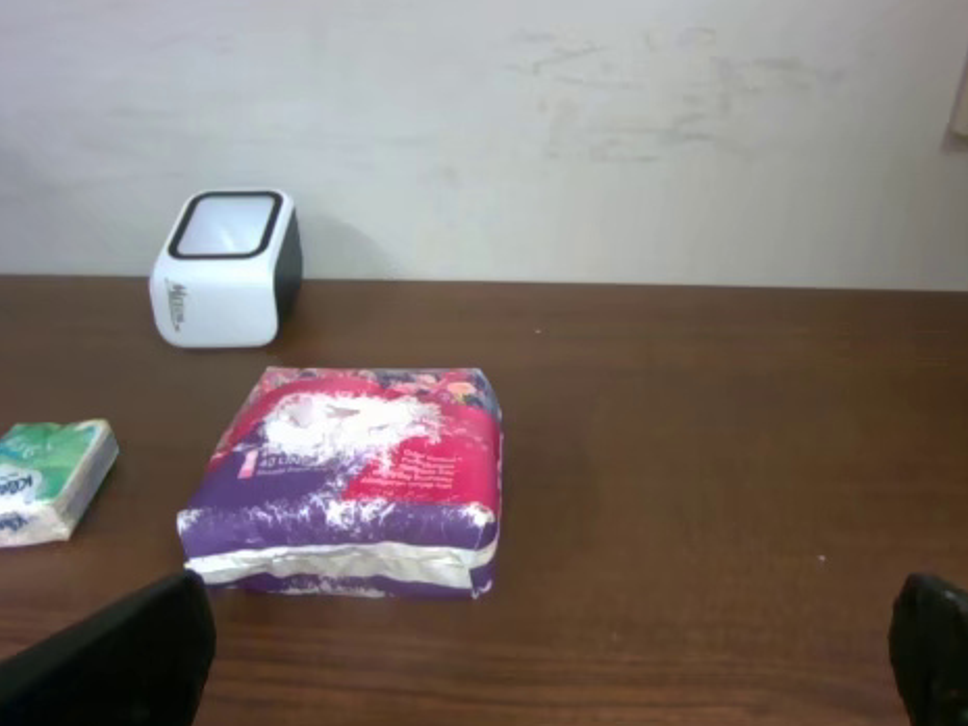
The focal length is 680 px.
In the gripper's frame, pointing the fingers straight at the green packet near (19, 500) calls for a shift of 25.4 cm left and 12.4 cm down.
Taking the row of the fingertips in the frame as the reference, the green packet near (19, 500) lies above it.
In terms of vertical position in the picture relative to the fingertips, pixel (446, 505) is further up.
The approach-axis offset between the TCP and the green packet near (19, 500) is 19.2 cm.
